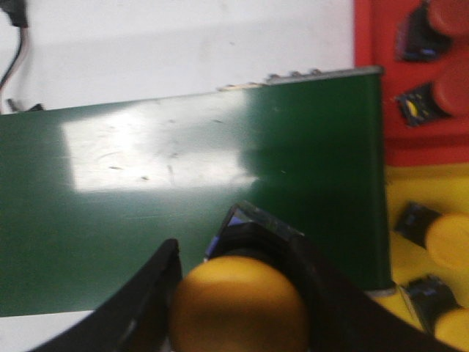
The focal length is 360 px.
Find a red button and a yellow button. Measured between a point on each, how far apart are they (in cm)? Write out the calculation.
Red button: at (451, 83), depth ≈ 22.7 cm
Yellow button: at (447, 238), depth ≈ 22.9 cm
Offset across the image ≈ 9.7 cm
Depth offset = 22.9 − 22.7 = 0.2 cm
Total distance = √(offset across the image² + depth offset²) = √(9.7² + 0.2²) = 9.7 cm
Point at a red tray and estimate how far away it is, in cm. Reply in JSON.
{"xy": [438, 142], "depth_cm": 28.4}
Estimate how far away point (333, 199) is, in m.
0.24
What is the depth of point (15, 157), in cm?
26.2
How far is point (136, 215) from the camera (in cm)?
25.6
